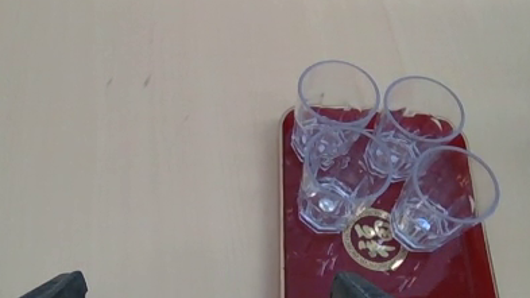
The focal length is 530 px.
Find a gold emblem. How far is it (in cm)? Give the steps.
Location: (367, 237)
Edges: (359, 215), (386, 270)
Apparent size = √((386 - 359)² + (270 - 215)²) = 61 px
Real size ≈ 5.0 cm
Depth = focal length · real size / apparent size = 530 · 5.0 / 61 = 43.4 cm
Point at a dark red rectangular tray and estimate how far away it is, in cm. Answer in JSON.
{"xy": [445, 283], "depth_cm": 40.7}
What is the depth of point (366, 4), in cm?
54.8
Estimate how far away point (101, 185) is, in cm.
42.5
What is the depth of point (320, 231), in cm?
41.6
